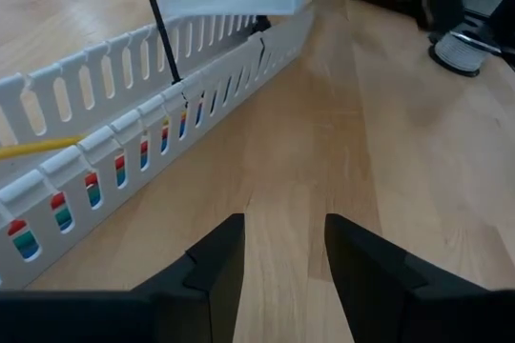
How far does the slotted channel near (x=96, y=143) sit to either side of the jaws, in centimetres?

For the slotted channel near (x=96, y=143): 6.9 centimetres to the left.

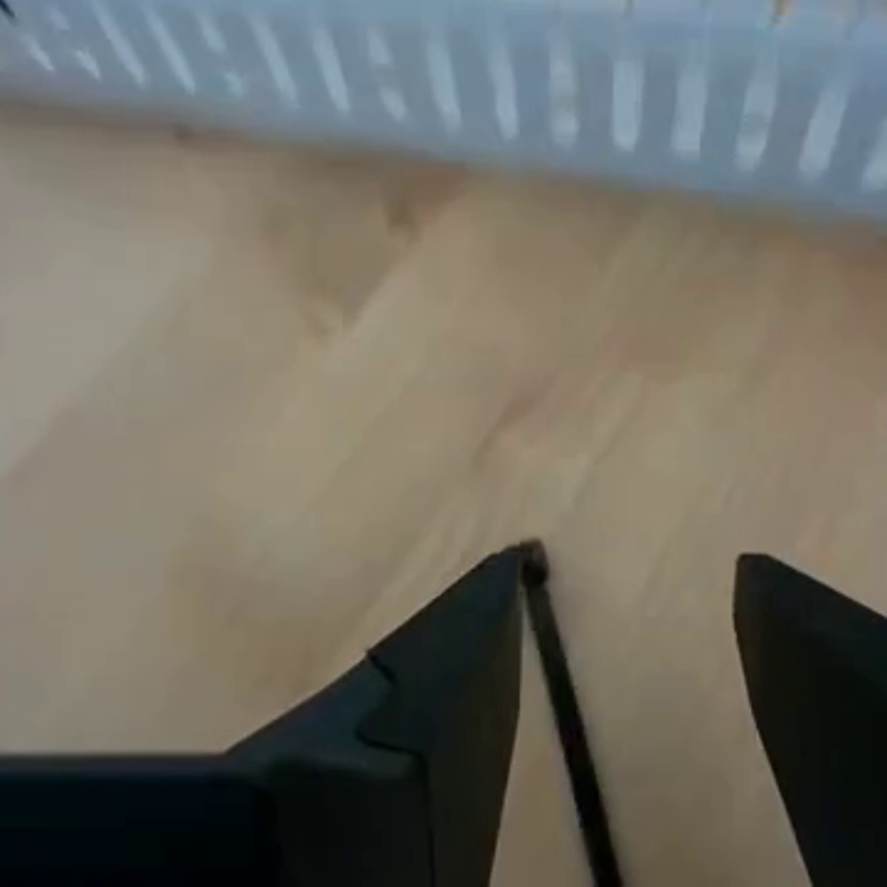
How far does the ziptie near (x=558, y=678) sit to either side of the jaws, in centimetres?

For the ziptie near (x=558, y=678): 1.1 centimetres to the left.

